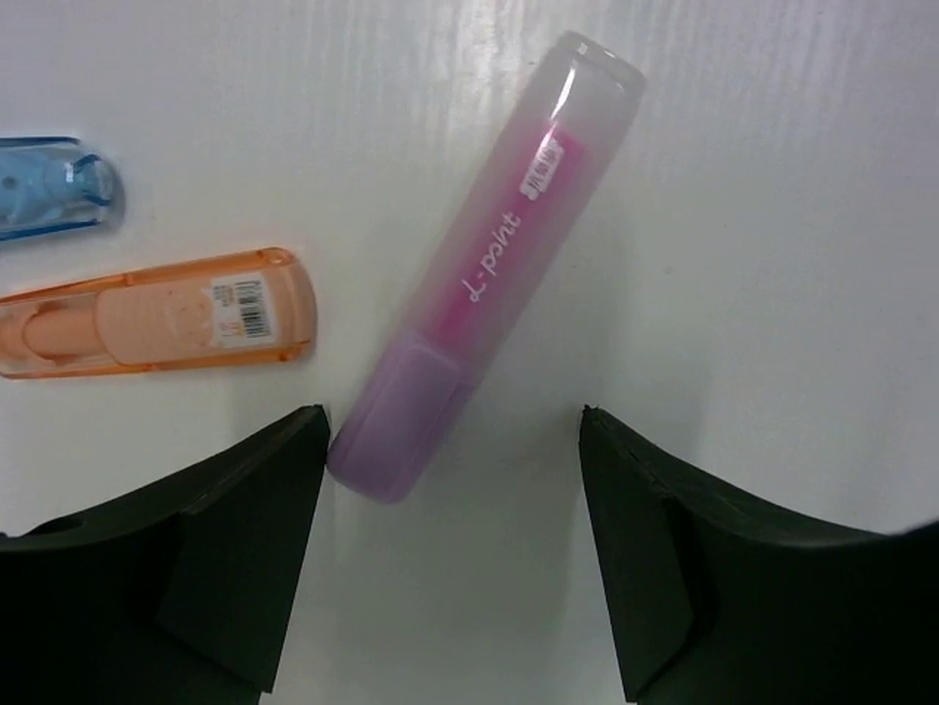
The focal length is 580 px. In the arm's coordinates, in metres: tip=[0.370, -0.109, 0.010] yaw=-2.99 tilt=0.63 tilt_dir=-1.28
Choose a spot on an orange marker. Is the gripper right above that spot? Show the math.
Orange marker: at (148, 312)
Going straight down, the gripper lands at: (449, 424)
Gap right in the picture: about -0.068 m
Gap up in the picture: about 0.032 m
Picture right, in the arm's axes = (cos(yaw), sin(yaw)) = (cos(-2.99), sin(-2.99)) = (-0.989, -0.151)
Picture up, in the arm's axes = (-sin(yaw), cos(yaw)) = (0.151, -0.989)
Move = gap right * picture right + gap up * picture up = -0.068 * (-0.989, -0.151) + 0.032 * (0.151, -0.989) = (0.072, -0.021) m
Target = tip + move = (0.370, -0.109) + (0.072, -0.021) = (0.442, -0.130) m
Length of the move = sqrt(0.072^2 + (-0.021)^2) = 0.075 m
Lined up (within 0.02 m)? 0.075 >= 0.02, so no
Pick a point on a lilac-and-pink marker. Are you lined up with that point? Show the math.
Lilac-and-pink marker: at (484, 265)
Going straight down, the gripper lands at: (449, 424)
Gap right in the picture: about 0.010 m
Gap up in the picture: about 0.042 m
Picture right, in the arm's axes = (cos(yaw), sin(yaw)) = (cos(-2.99), sin(-2.99)) = (-0.989, -0.151)
Picture up, in the arm's axes = (-sin(yaw), cos(yaw)) = (0.151, -0.989)
Move = gap right * picture right + gap up * picture up = 0.010 * (-0.989, -0.151) + 0.042 * (0.151, -0.989) = (-0.004, -0.043) m
Target = tip + move = (0.370, -0.109) + (-0.004, -0.043) = (0.366, -0.152) m
Length of the move = sqrt((-0.004)^2 + (-0.043)^2) = 0.043 m
Lined up (within 0.02 m)? 0.043 >= 0.02, so no
